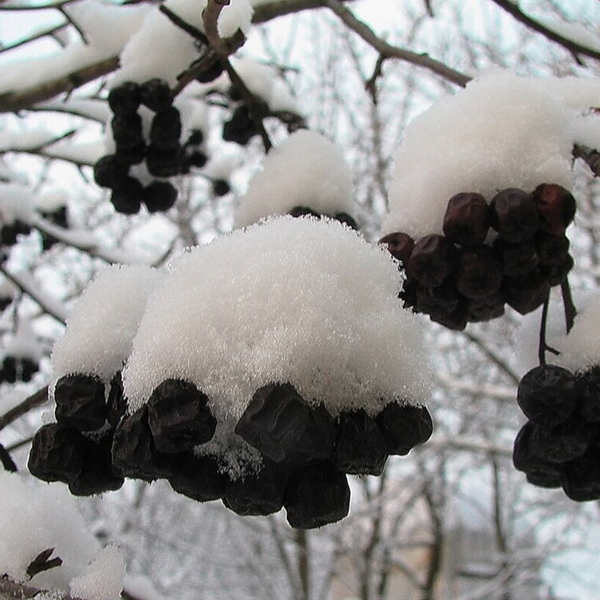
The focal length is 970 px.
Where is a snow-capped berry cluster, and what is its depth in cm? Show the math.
Position in the image: (487, 256)
Edges: (401, 292), (573, 216)
Size in the image = √((573 − 401)² + (292 − 216)²) = 188 px
True size ≈ 2.5 cm
Depth = focal length × true size / size in the image = 970 × 2.5 / 188 = 12.9 cm
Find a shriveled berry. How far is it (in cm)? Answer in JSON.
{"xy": [286, 426], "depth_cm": 9.2}
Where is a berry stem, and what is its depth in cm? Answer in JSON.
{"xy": [568, 305], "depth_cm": 14.3}
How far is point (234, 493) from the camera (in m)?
0.102
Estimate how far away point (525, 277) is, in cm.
13.1
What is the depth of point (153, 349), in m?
0.100
